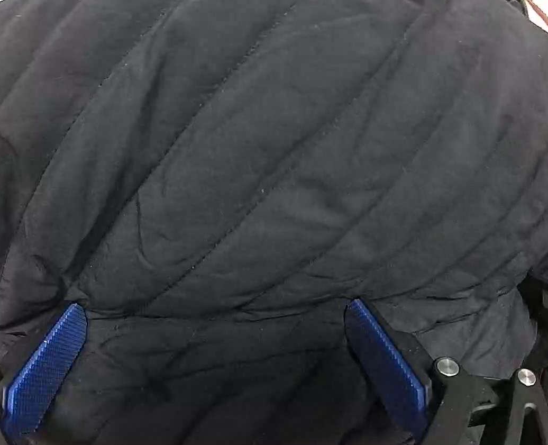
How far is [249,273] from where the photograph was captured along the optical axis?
0.093 m

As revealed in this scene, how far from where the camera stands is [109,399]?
0.297 feet

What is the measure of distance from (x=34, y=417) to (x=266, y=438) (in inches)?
2.95

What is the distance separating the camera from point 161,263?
0.089 meters

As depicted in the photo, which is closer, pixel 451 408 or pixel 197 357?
pixel 451 408

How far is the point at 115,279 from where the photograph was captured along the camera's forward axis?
0.298ft

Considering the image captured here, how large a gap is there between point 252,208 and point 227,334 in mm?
46

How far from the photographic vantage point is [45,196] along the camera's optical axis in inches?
3.13

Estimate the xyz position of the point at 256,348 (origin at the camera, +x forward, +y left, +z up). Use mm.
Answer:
(106, 5, -43)

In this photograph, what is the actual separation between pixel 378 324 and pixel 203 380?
60 millimetres

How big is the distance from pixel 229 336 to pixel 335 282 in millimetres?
39

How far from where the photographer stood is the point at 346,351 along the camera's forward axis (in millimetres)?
111

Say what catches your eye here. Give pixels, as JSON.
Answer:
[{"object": "black quilted jacket", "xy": [259, 148]}]

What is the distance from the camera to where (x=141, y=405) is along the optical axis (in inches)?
3.68

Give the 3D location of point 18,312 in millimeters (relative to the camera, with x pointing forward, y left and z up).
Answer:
(89, 91, -35)

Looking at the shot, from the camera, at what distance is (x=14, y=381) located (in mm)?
54
